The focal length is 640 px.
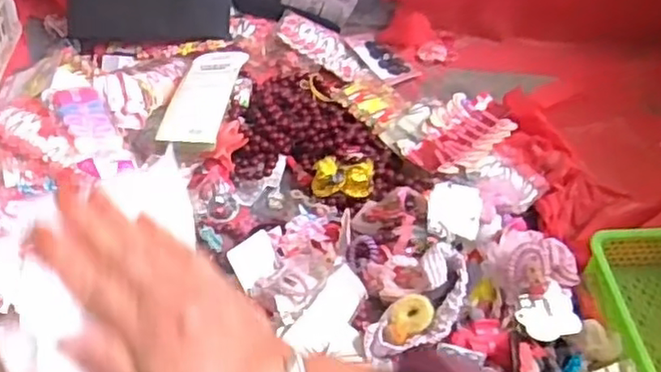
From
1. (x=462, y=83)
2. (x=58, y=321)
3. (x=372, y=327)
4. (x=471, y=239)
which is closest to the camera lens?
(x=58, y=321)

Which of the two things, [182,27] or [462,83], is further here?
[462,83]

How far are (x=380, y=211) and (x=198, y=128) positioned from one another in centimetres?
28.1

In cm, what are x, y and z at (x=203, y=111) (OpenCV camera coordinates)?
(-18.9, -11.0, 92.7)

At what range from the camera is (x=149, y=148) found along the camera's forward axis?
93.9 centimetres

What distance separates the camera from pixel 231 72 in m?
1.00

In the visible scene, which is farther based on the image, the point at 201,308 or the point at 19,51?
the point at 19,51

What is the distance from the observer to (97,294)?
0.955ft

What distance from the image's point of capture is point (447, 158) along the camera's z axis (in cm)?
103.5

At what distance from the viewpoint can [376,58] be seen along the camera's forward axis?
1.19 m

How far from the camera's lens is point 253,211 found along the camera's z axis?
0.98 m

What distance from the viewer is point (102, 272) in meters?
0.30

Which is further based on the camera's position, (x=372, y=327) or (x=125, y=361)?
(x=372, y=327)

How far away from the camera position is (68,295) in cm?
29.1

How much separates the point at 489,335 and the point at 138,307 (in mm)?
626

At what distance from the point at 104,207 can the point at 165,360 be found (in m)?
0.09

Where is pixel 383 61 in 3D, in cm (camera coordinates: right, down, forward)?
(8.2, -21.9, 119.1)

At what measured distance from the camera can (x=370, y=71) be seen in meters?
1.17

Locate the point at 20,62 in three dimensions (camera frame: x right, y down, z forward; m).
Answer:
(-0.531, -0.216, 1.021)

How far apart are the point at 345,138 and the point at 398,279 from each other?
264mm

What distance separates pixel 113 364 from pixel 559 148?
957mm

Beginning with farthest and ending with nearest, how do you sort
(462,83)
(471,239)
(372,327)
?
(462,83)
(471,239)
(372,327)

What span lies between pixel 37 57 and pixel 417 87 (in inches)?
26.51
